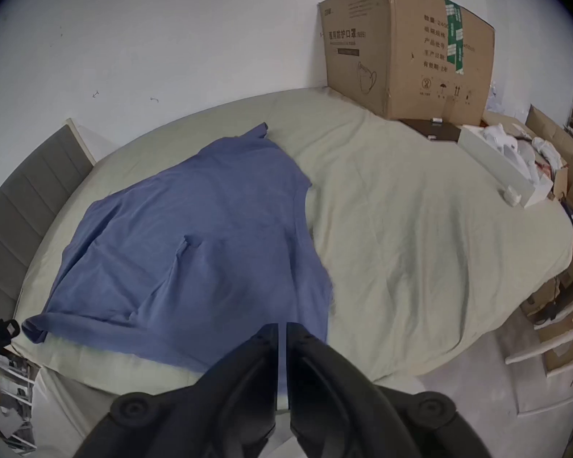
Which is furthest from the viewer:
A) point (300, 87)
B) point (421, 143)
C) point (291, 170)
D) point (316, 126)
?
point (300, 87)

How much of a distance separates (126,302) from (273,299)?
23.1 centimetres

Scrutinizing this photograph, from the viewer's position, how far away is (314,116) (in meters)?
0.595

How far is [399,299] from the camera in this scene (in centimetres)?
20.4

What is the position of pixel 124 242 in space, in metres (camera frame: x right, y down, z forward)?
(-0.325, 0.023, 0.330)

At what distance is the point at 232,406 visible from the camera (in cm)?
4.6

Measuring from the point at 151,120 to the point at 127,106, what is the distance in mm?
179

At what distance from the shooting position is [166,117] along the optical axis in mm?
915

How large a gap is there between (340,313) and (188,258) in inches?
8.58

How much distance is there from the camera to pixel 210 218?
0.331 meters

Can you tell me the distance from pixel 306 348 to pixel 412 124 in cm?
70.5

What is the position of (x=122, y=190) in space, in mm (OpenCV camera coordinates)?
(-490, -124, 484)

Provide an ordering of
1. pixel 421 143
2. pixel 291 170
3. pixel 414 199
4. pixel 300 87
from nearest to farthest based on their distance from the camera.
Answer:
pixel 414 199
pixel 291 170
pixel 421 143
pixel 300 87

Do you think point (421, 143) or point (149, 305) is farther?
point (421, 143)

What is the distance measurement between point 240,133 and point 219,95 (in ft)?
1.929

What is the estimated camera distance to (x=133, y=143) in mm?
841

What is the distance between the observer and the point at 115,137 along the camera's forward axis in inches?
34.63

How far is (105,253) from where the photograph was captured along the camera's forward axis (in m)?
0.320

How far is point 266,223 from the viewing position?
0.994 ft

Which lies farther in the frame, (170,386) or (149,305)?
(149,305)

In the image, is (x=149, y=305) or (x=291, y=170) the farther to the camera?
(x=291, y=170)

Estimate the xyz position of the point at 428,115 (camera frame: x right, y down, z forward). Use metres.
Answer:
(0.500, -0.409, 0.548)

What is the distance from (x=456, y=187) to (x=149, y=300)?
1.854 feet
